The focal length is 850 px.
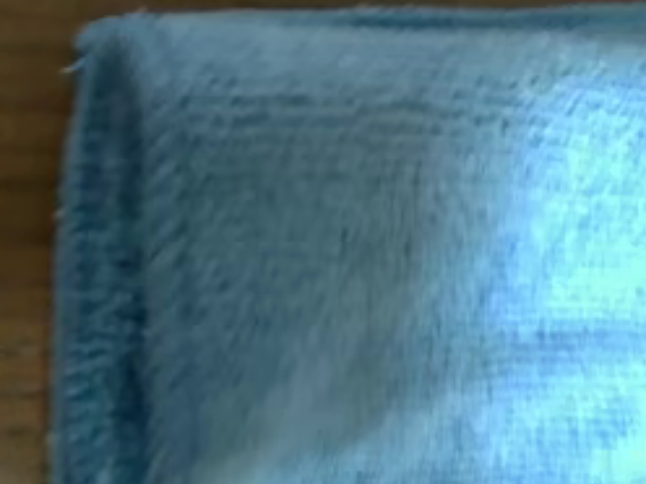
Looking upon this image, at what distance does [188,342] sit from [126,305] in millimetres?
12

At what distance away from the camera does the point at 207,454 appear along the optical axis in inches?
4.15

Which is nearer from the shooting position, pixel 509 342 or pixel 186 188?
pixel 186 188

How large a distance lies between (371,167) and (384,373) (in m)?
0.027

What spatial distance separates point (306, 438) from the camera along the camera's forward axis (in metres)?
0.111

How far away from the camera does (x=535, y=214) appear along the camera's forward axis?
0.123 meters

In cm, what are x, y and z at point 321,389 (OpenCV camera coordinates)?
(-0.1, 1.9, 11.1)

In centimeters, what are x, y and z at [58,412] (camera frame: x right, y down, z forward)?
(-3.8, 2.5, 11.7)

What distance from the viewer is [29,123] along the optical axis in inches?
4.63

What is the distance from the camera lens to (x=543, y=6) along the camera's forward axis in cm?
15.5

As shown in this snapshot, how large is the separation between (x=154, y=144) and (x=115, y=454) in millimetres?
42

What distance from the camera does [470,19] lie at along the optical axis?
0.145m

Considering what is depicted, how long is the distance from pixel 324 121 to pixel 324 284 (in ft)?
0.067

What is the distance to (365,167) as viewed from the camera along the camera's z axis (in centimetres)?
10.9

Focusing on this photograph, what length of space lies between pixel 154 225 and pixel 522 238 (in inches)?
2.06

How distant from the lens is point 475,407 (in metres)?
0.124

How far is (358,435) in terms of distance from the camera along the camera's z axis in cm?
11.5

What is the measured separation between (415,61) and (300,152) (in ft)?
0.067

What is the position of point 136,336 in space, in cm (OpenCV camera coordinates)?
(-2.4, 1.2, 10.7)

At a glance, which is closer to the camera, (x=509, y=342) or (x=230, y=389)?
(x=230, y=389)

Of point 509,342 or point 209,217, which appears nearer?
point 209,217
